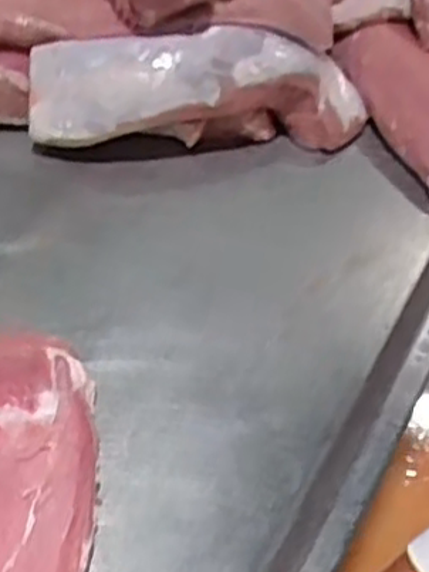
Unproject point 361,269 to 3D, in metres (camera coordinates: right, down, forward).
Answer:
(0.147, -0.015, 0.888)

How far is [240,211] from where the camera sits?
92.3 cm

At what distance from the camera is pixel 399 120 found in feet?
3.261

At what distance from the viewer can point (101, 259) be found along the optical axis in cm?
88.6

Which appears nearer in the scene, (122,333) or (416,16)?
(122,333)

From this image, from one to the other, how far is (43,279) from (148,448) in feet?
0.724

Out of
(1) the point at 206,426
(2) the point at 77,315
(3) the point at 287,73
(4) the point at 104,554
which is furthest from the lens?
(3) the point at 287,73

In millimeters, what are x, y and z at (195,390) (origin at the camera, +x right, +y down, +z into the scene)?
(-18, 95, 786)

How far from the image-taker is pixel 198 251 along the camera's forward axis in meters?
0.888

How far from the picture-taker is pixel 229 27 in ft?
3.120

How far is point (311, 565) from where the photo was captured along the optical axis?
2.169 feet

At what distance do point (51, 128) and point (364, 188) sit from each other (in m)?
0.349

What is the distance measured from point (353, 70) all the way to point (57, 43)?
13.28 inches

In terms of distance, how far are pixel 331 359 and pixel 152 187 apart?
0.946ft

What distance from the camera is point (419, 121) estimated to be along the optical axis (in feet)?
3.251

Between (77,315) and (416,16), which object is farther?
(416,16)

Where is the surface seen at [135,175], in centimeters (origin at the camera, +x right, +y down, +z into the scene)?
(-8.9, -12.2, 97.6)

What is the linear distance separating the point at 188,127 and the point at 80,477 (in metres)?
0.442

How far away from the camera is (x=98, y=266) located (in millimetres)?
880

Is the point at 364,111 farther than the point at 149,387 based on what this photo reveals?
Yes

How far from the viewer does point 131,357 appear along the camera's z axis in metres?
0.807

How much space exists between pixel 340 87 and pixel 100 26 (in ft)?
0.906

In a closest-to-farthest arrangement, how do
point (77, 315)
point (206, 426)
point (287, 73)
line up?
point (206, 426) < point (77, 315) < point (287, 73)
